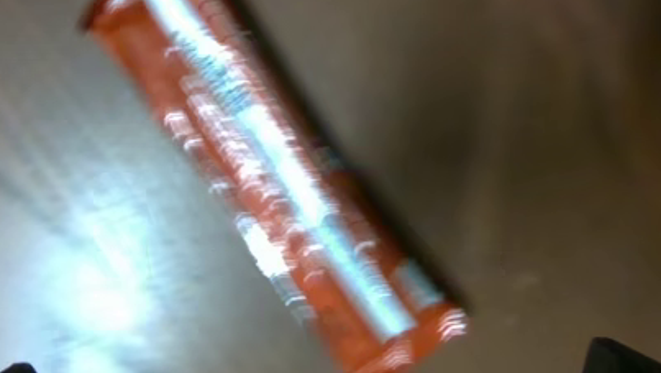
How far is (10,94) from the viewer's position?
0.199 metres

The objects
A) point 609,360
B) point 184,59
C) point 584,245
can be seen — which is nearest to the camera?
point 609,360

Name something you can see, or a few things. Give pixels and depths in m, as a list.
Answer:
- bar (269, 156): 0.188 m

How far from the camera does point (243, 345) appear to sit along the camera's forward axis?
0.701 ft

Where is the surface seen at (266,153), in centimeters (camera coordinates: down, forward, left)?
(-1.1, 18.8, 2.3)

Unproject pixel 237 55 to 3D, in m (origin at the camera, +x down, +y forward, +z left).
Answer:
(-0.045, 0.182, 0.032)

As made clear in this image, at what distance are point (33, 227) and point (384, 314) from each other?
144mm

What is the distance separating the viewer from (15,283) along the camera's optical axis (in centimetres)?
21.2

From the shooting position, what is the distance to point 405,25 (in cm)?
19.3

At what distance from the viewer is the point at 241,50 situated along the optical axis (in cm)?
18.4

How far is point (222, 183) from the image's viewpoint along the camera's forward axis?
196 mm

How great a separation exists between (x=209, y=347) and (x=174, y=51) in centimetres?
11.7

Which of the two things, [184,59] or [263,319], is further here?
[263,319]

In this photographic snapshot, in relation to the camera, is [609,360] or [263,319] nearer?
[609,360]

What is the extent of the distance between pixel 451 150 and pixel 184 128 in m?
0.098

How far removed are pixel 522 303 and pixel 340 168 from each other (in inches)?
3.45

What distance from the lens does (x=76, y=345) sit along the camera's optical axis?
21.5 centimetres

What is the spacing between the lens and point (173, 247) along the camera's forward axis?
20.8 centimetres
